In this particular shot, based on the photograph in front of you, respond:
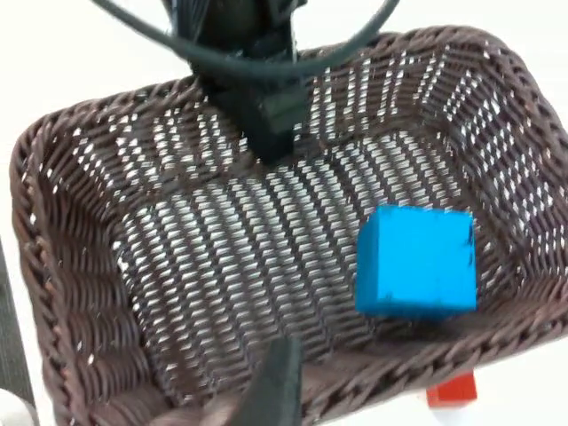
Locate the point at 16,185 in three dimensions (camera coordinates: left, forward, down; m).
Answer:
(0.160, 0.328, -0.026)

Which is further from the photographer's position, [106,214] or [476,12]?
[476,12]

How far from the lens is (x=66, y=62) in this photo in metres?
0.542

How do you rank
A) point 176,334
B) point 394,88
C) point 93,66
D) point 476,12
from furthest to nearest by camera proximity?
point 476,12 → point 93,66 → point 394,88 → point 176,334

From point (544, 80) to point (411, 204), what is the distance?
24.5 centimetres

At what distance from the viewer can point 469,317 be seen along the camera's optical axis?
1.257 ft

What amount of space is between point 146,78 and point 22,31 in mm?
142

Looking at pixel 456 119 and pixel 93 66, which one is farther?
pixel 93 66

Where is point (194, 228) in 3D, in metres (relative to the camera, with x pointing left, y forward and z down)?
(0.071, 0.438, 0.000)

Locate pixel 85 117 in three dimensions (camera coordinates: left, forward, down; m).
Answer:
(0.127, 0.352, -0.072)

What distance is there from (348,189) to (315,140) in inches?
1.99

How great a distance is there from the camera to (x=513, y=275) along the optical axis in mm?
417

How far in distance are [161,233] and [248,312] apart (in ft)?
0.315

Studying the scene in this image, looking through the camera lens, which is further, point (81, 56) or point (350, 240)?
point (81, 56)

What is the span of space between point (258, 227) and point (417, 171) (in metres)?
0.147

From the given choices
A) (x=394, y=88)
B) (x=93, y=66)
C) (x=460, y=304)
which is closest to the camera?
(x=460, y=304)

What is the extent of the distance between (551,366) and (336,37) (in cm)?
38.1

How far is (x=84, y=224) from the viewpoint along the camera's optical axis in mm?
385

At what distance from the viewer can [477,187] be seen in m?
0.450

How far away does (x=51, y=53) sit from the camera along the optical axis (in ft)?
1.792

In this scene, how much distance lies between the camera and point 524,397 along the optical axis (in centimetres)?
41.9

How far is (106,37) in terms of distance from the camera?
56.1cm

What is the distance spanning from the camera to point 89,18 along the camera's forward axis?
0.572 meters
